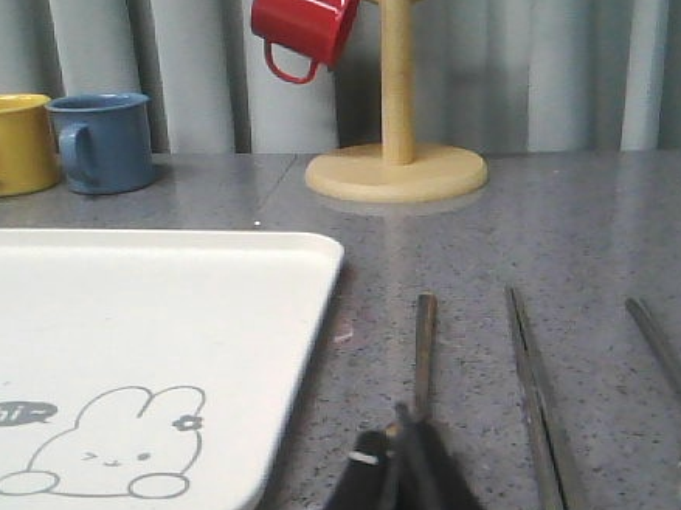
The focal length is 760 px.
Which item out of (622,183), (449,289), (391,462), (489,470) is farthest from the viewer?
(622,183)

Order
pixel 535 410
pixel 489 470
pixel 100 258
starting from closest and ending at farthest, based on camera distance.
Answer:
pixel 489 470 < pixel 535 410 < pixel 100 258

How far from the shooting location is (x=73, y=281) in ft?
1.444

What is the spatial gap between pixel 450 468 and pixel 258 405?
0.219m

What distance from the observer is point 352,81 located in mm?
703

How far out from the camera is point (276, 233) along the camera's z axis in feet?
1.528

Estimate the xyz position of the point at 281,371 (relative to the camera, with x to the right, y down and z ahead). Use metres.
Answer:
(-0.026, 0.051, 0.333)

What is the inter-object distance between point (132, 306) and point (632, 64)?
1.554 ft

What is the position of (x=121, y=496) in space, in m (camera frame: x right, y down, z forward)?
(-0.073, 0.081, 0.261)

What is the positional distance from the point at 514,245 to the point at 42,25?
500mm

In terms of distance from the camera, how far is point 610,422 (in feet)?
0.938

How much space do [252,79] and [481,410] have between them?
1.582 ft

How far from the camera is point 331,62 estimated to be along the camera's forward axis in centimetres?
58.6

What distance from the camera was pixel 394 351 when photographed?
34.8cm

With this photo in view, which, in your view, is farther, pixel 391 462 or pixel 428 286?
pixel 428 286

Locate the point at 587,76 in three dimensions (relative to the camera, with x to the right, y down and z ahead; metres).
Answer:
(0.216, -0.156, 0.664)

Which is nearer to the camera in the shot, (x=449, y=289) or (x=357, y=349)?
(x=357, y=349)

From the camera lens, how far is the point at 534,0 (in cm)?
64.2

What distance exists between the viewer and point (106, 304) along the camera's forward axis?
1.341 feet

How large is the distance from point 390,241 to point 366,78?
262mm

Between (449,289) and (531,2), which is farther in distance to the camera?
(531,2)

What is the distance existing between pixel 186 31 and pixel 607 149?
15.49 inches

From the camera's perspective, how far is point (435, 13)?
66.1cm
